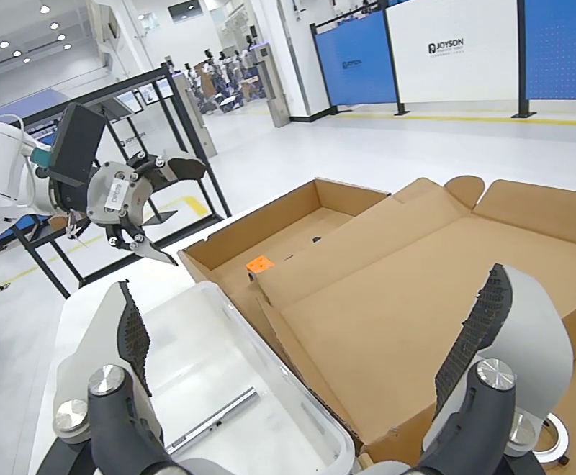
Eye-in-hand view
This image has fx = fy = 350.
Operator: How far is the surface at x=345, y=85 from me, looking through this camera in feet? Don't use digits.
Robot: Thirteen feet
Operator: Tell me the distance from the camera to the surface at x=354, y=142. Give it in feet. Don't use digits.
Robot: Eleven feet
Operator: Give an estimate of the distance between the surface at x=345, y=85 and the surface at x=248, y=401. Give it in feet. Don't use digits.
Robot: Fourteen feet
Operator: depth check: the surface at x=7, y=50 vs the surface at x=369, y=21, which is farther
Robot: The surface at x=7, y=50
